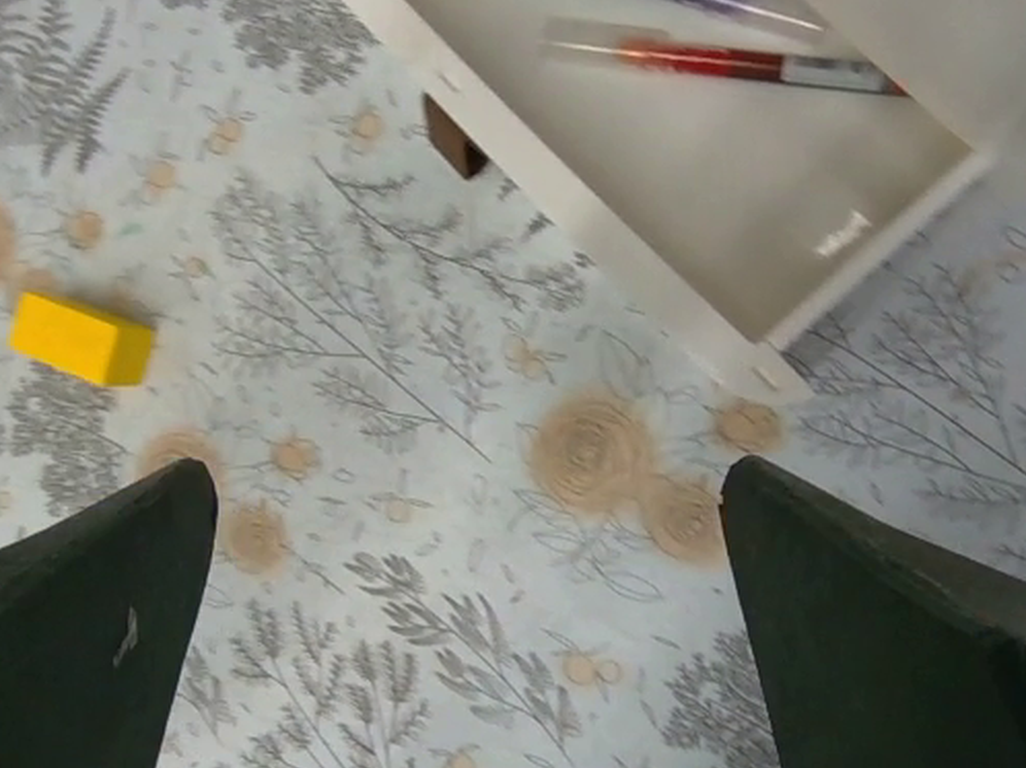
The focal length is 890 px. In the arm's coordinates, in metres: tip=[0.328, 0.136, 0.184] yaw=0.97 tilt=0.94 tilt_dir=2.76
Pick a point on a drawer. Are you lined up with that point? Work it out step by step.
Drawer: at (738, 192)
Where the gripper would land if lowered straight down: (614, 436)
Error right in the picture ≈ 0.044 m
Error up in the picture ≈ 0.086 m
Picture right, in the arm's axes = (cos(yaw), sin(yaw)) = (cos(0.97), sin(0.97)) = (0.565, 0.825)
Picture up, in the arm's axes = (-sin(yaw), cos(yaw)) = (-0.825, 0.565)
Move = error right × picture right + error up × picture up = 0.044 × (0.565, 0.825) + 0.086 × (-0.825, 0.565) = (-0.046, 0.085) m
Goal = tip + move = (0.328, 0.136) + (-0.046, 0.085) = (0.282, 0.221) m
Distance to move = √((-0.046)² + 0.085²) = 0.097 m
Lined up (within 0.02 m)? 0.097 ≥ 0.02, so no
